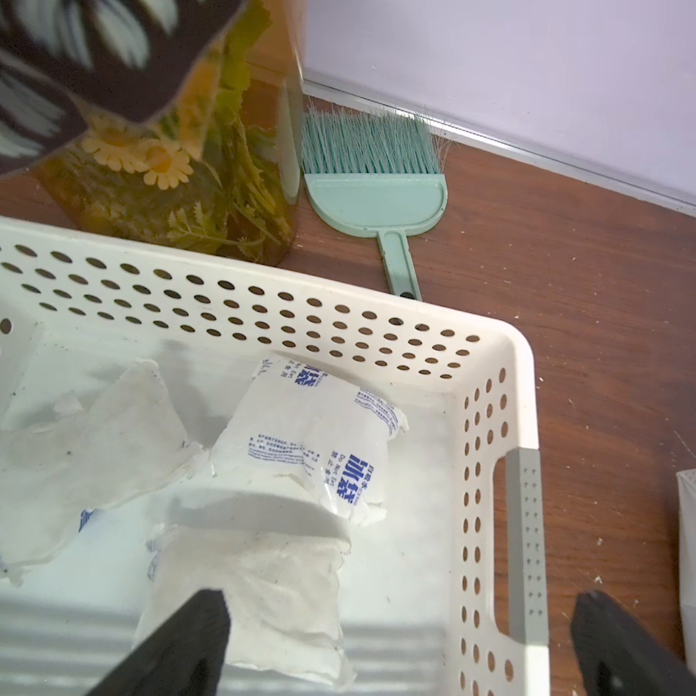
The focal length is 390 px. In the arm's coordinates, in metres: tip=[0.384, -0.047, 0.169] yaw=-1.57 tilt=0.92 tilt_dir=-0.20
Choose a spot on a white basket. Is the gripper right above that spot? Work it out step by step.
White basket: pixel (3, 312)
Going straight down, the gripper lands at: (339, 580)
Offset right in the picture: about -0.194 m
Offset up in the picture: about 0.127 m
Picture right, in the arm's axes = (cos(yaw), sin(yaw)) = (cos(-1.57), sin(-1.57)) = (0.001, -1.000)
Picture up, in the arm's axes = (-sin(yaw), cos(yaw)) = (1.000, 0.001)
Move = offset right * picture right + offset up * picture up = -0.194 * (0.001, -1.000) + 0.127 * (1.000, 0.001) = (0.127, 0.194) m
Target = tip + move = (0.384, -0.047) + (0.127, 0.194) = (0.511, 0.147) m
Length of the move = sqrt(0.127^2 + 0.194^2) = 0.232 m
Lined up (within 0.02 m)? 0.232 >= 0.02, so no
